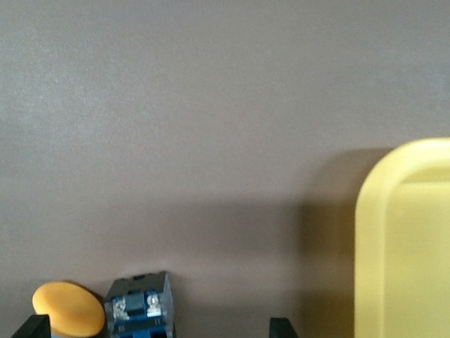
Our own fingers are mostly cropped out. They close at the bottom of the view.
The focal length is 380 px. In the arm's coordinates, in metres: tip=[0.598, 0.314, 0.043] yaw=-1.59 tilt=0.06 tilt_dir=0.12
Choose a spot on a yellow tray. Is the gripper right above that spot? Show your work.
Yellow tray: pixel (425, 210)
Spot straight below the gripper: (166, 311)
Offset right in the picture ≈ 0.144 m
Offset up in the picture ≈ 0.044 m
Picture right, in the arm's axes = (cos(yaw), sin(yaw)) = (cos(-1.59), sin(-1.59)) = (-0.019, -1.000)
Picture up, in the arm's axes = (-sin(yaw), cos(yaw)) = (1.000, -0.019)
Move = offset right × picture right + offset up × picture up = 0.144 × (-0.019, -1.000) + 0.044 × (1.000, -0.019) = (0.041, -0.145) m
New position = tip + move = (0.598, 0.314) + (0.041, -0.145) = (0.639, 0.169) m
Distance to move = √(0.041² + (-0.145)²) = 0.151 m
Lined up (within 0.02 m)? 0.151 ≥ 0.02, so no
